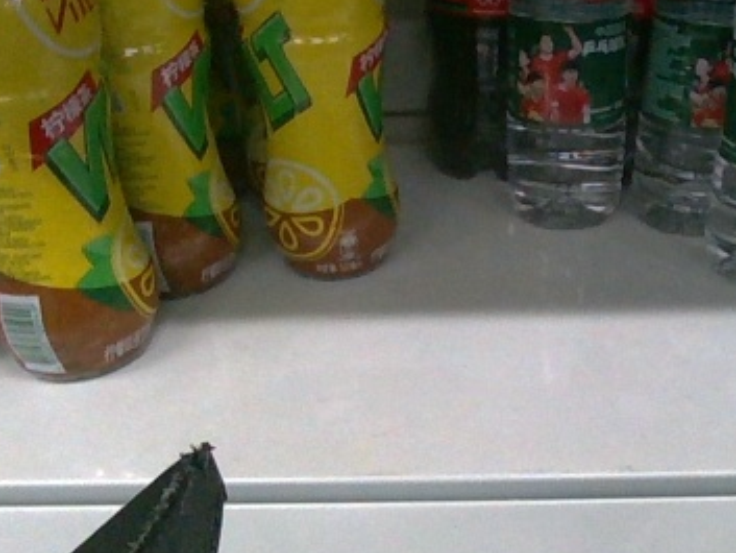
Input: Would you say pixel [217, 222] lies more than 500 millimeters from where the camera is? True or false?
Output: false
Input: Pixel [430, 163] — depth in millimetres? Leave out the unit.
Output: 547
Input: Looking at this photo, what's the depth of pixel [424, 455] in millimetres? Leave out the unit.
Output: 308
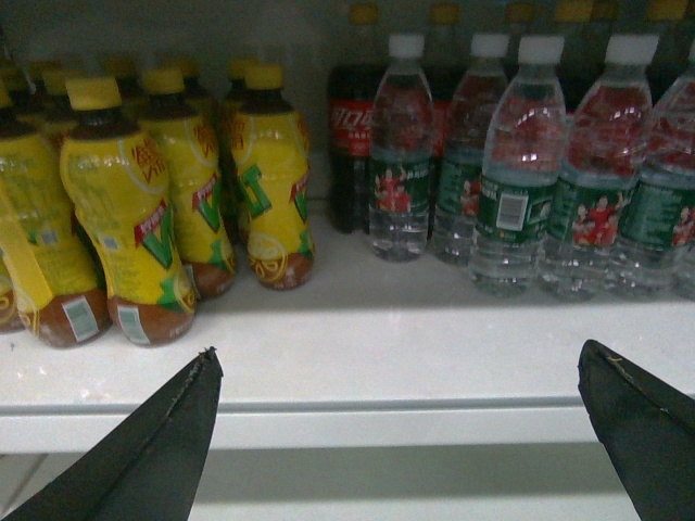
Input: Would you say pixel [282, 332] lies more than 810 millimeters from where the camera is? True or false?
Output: false
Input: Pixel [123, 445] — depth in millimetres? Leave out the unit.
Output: 69
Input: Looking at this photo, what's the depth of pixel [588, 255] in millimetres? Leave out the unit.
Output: 387
